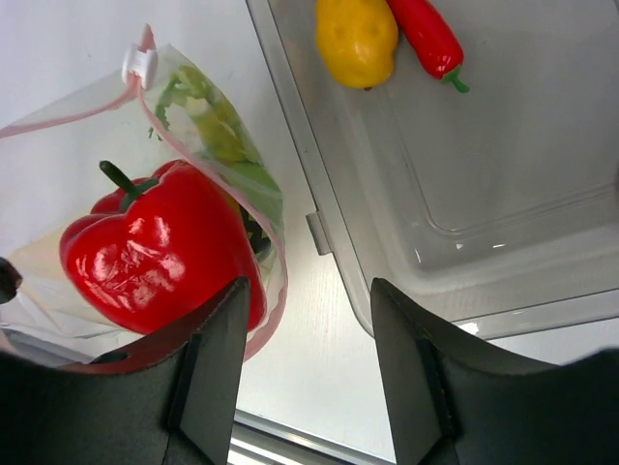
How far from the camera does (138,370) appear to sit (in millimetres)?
62

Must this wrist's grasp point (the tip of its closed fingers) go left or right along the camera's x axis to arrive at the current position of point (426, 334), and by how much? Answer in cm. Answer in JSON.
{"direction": "right", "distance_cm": 2.8}

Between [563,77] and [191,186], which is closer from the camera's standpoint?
[191,186]

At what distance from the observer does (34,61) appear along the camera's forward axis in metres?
0.53

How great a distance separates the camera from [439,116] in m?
0.33

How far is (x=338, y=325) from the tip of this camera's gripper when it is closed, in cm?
26.2

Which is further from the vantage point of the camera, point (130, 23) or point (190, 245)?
point (130, 23)

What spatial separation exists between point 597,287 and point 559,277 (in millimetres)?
31

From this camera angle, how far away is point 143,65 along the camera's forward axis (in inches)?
5.87

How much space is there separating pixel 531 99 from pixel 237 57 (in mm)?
286

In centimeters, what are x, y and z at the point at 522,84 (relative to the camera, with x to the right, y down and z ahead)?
(16.9, -12.3, 30.3)

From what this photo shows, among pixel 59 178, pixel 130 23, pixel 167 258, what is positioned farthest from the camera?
pixel 59 178

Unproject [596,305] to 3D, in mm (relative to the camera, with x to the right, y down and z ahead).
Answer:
(177, 43, 234)

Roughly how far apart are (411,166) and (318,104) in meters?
0.11

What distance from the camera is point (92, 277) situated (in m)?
0.15

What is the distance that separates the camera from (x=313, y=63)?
369 millimetres

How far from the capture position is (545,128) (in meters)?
0.30

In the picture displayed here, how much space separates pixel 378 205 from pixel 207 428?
29.7 centimetres

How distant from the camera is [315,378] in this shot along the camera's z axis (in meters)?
0.42

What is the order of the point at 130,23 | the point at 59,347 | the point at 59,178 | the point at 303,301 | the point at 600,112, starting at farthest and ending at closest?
the point at 59,347
the point at 59,178
the point at 130,23
the point at 303,301
the point at 600,112

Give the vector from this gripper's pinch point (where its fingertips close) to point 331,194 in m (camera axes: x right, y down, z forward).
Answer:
(0.016, -0.052, 0.144)

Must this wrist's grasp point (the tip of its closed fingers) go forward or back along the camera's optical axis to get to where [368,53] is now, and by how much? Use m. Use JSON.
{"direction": "forward", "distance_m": 0.146}

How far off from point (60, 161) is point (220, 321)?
563mm

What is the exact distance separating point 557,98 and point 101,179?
524 mm

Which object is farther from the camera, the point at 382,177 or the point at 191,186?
the point at 382,177

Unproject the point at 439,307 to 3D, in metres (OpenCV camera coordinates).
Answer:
(0.114, 0.064, 0.341)

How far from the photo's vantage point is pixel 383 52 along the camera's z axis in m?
0.30
